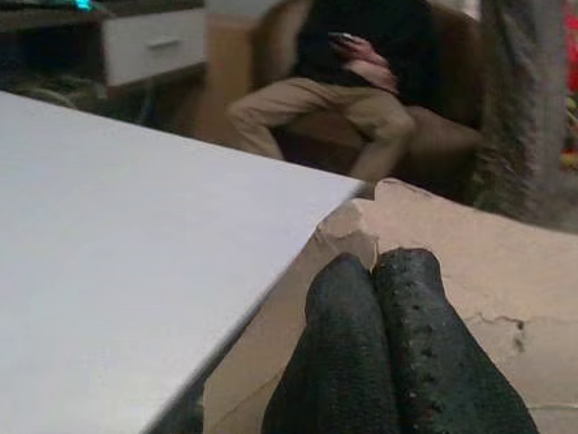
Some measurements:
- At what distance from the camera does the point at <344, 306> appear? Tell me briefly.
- Its depth is about 7.4 centimeters.
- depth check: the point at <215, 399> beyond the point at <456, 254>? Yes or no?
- yes
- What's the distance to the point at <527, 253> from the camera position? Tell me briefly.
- About 12.5 centimeters.
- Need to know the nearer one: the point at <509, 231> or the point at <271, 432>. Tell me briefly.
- The point at <271, 432> is closer.
